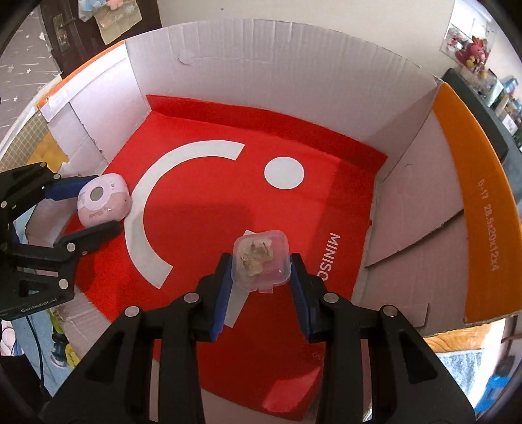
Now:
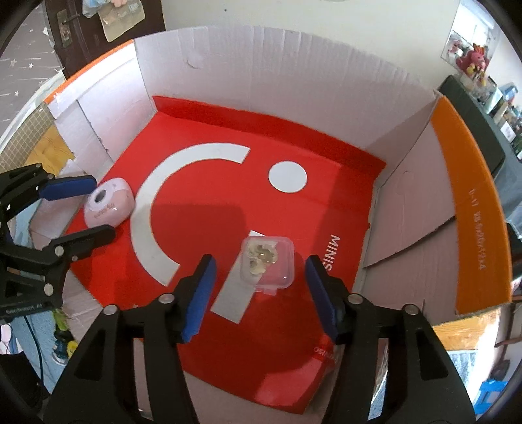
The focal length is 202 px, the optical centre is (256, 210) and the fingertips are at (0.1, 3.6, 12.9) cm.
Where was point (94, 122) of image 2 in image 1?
[87, 124]
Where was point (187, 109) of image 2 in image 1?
[180, 107]
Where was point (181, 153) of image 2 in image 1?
[175, 152]
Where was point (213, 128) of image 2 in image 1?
[207, 125]
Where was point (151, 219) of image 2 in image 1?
[144, 220]
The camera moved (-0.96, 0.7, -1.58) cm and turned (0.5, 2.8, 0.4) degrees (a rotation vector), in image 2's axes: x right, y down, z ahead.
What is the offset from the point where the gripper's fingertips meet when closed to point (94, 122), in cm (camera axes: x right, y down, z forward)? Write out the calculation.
In image 1: (87, 124)
Lens distortion: too large to triangulate
Depth by eye ≈ 13.4 cm
Right of the camera ≈ -15.8 cm
Down from the camera ≈ -8.6 cm
Offset = (right, down, depth) - fingertips = (-15.8, -8.6, 13.4) - (0.1, 3.6, 12.9) = (-15.9, -12.2, 0.5) cm
Between the fingers? no
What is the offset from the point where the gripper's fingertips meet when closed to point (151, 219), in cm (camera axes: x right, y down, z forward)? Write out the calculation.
In image 1: (144, 220)
Lens distortion: too large to triangulate
Depth by eye ≈ 15.2 cm
Right of the camera ≈ -8.8 cm
Down from the camera ≈ 0.7 cm
Offset = (right, down, depth) - fingertips = (-8.8, 0.7, 15.2) - (0.1, 3.6, 12.9) = (-8.9, -2.9, 2.3) cm
Between the fingers? no
